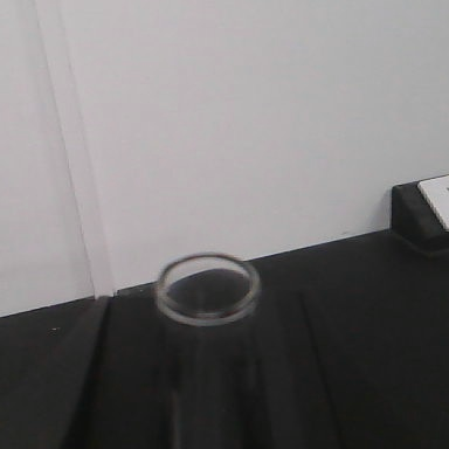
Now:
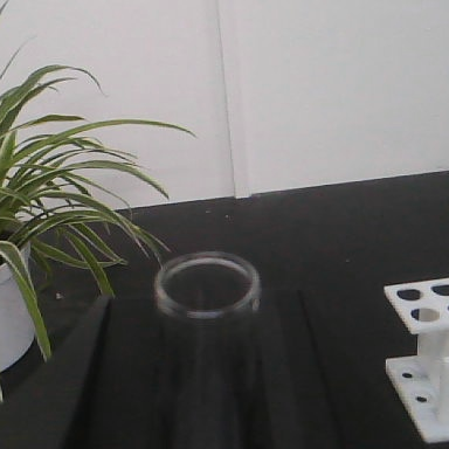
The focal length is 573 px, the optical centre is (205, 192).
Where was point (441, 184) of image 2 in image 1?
[350, 258]
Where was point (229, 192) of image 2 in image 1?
[87, 291]
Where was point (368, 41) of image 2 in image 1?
[249, 86]
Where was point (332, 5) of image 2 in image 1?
[200, 42]
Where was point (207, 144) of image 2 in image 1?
[47, 232]
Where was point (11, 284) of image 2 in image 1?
out of view
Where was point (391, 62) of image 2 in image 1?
[279, 111]
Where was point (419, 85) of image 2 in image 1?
[314, 138]
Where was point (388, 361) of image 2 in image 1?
out of view
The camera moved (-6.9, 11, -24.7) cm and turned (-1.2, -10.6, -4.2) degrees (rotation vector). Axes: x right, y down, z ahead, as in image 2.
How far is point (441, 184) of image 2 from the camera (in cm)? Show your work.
In image 1: (350, 258)
Lens distortion: small
Without the rotation = (350, 258) rotated by (1.2, 10.6, 4.2) degrees = (464, 265)
Shift in y = 265 - 184 = 81 px
Pixels from centre = 265 - 192 = 73 px
Depth = (focal length * move down - pixels from centre * move ahead) / shift = (573 * 11 - 73 * (-24.7)) / 81 = (6303 - (-1803.1)) / 81 = 8106.1 / 81 = 100.1 cm
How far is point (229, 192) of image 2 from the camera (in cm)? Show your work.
In image 1: (87, 291)
Lens distortion: small
Without the rotation = (87, 291) rotated by (1.2, 10.6, 4.2) degrees = (188, 272)
Shift in y = 272 - 192 = 80 px
Pixels from centre = 272 - 192 = 80 px
Depth = (focal length * move down - pixels from centre * move ahead) / shift = (573 * 11 - 80 * (-24.7)) / 80 = (6303 - (-1976)) / 80 = 8279 / 80 = 103.5 cm
